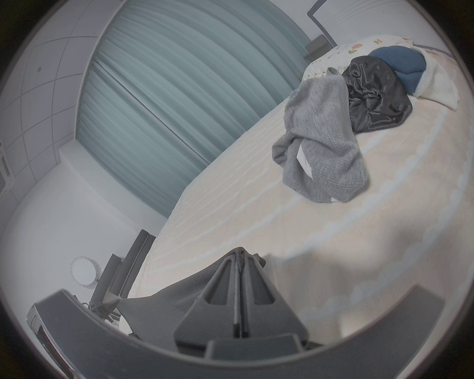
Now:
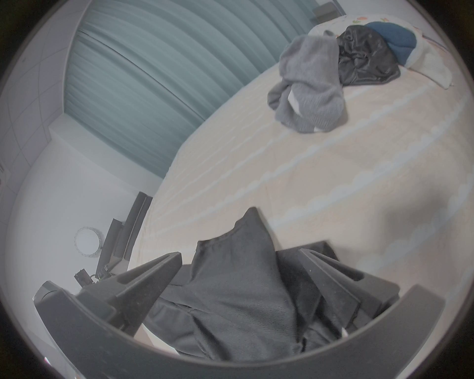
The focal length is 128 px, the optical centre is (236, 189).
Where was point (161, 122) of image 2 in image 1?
[167, 163]
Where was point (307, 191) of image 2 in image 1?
[325, 287]
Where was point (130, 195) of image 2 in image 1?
[132, 231]
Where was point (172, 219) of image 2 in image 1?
[170, 277]
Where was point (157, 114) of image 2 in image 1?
[164, 156]
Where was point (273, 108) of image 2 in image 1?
[278, 163]
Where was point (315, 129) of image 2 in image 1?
[333, 199]
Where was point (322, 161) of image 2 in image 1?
[343, 246]
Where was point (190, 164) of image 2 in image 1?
[192, 215]
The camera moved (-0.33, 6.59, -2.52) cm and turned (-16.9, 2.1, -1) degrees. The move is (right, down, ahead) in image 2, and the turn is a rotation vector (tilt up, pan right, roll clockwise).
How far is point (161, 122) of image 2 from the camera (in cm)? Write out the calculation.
Same point in image 1: (167, 163)
Lens distortion: too large to triangulate
Estimated depth: about 141.9 cm
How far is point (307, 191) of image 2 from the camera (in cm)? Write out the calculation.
Same point in image 1: (325, 287)
Lens distortion: too large to triangulate
Estimated depth: about 14.5 cm
